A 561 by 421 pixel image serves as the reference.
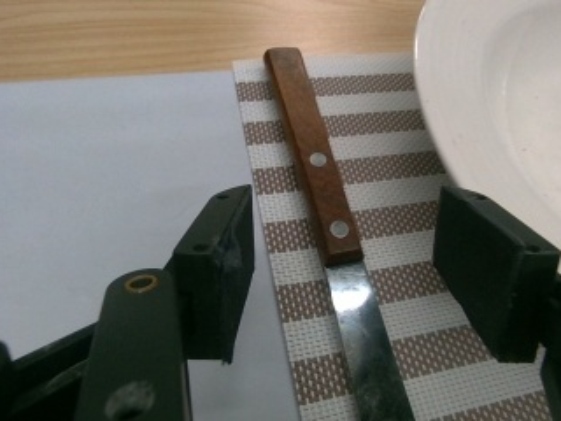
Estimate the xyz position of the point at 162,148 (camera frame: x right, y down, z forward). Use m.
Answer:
(-0.044, -0.023, 0.146)

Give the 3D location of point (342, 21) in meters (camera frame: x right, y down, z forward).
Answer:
(0.037, -0.111, 0.221)

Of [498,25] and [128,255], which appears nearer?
[128,255]

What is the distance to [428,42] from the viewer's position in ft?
0.428

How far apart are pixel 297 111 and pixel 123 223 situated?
0.073 m

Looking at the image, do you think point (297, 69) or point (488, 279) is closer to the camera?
point (488, 279)

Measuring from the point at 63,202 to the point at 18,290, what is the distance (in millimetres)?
31

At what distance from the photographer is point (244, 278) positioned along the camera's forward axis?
91 millimetres

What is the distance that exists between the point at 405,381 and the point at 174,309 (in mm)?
78

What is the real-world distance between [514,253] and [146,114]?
0.448 ft

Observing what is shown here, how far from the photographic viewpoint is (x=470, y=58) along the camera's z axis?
13.5 centimetres

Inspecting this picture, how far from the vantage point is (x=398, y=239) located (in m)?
0.131

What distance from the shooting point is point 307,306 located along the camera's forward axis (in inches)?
4.65

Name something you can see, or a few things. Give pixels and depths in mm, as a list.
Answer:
- plate (549, 132): 149 mm
- striped mat (391, 141): 153 mm
- knife (321, 188): 127 mm

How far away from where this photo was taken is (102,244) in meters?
0.126

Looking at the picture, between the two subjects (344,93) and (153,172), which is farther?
(344,93)

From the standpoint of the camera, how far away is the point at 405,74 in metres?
0.172

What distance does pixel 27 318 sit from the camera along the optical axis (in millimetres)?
114
